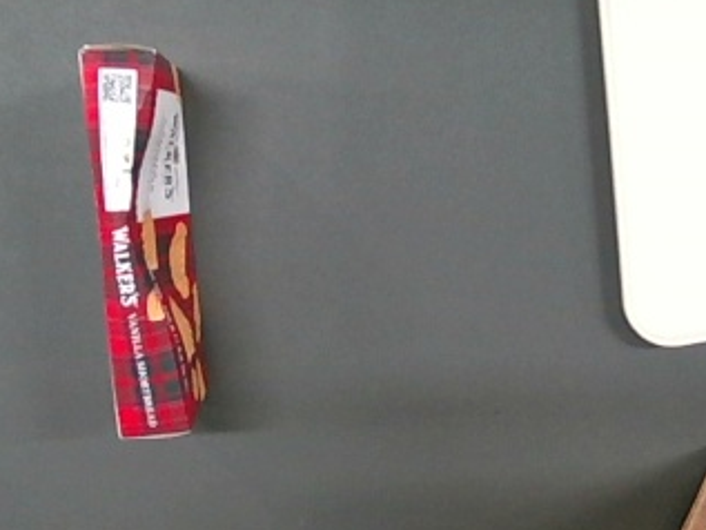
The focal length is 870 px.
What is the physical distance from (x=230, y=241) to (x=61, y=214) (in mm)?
112

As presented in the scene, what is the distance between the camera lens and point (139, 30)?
55.2 cm

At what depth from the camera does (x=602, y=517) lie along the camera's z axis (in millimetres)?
608

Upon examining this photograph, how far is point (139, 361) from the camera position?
0.469m

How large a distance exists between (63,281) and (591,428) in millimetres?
373

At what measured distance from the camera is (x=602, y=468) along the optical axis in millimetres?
604

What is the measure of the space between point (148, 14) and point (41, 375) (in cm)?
24.4

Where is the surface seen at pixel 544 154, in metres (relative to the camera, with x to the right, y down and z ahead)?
(0.122, -0.069, 0.580)

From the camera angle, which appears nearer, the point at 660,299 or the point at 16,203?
the point at 16,203

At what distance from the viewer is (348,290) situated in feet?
1.897

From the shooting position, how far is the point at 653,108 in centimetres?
58.0

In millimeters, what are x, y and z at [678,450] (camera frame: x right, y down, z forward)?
(226, 130, 607)

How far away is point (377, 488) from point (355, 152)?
0.229 m

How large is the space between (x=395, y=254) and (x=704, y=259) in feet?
0.672

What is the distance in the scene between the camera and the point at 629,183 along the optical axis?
0.584 meters

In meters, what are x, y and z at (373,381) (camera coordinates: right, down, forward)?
(0.013, 0.080, 0.585)

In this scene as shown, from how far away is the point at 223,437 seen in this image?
0.581m

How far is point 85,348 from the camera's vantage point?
0.567 meters

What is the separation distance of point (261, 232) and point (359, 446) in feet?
0.526
